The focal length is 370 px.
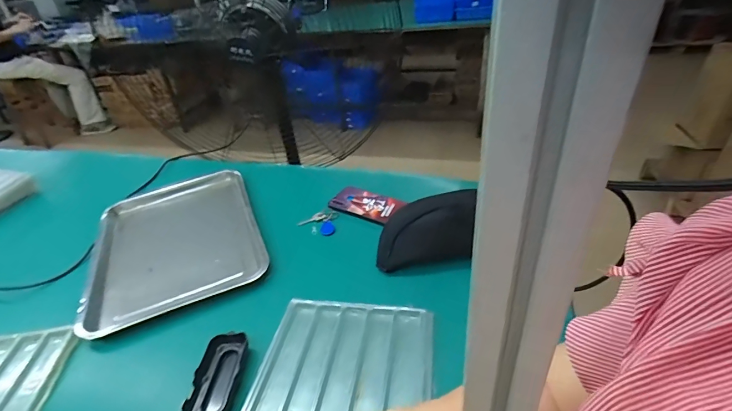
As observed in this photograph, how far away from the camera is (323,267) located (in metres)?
0.645

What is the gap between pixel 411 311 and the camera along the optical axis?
0.513 meters

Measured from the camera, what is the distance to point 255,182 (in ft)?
2.805

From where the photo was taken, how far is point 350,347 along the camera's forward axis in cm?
50.6

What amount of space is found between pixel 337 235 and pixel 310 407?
297 mm

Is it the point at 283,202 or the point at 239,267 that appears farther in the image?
the point at 283,202

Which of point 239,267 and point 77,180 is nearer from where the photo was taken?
point 239,267

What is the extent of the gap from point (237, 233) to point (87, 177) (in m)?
0.616

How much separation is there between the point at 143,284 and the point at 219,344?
22.5 cm

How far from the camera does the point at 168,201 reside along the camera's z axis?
81.7cm

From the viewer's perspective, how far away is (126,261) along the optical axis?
2.146 feet

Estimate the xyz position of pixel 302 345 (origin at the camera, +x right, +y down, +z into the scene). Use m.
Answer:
(-0.088, 0.194, 0.514)

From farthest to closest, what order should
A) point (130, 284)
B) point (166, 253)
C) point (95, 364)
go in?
1. point (166, 253)
2. point (130, 284)
3. point (95, 364)

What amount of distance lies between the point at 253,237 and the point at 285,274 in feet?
0.315

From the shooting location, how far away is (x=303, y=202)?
0.899 metres

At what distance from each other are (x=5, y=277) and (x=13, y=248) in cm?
7.3

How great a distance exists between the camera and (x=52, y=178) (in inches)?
37.49

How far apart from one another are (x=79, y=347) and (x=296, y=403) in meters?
0.329

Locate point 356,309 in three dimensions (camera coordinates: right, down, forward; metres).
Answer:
(-0.014, 0.147, 0.525)

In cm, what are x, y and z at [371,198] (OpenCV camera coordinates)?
(1.1, -1.4, 73.4)

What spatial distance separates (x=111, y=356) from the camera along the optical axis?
21.13 inches

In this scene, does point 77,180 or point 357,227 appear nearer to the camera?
point 357,227

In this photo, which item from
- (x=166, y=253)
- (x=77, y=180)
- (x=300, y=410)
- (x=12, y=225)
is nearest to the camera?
(x=300, y=410)
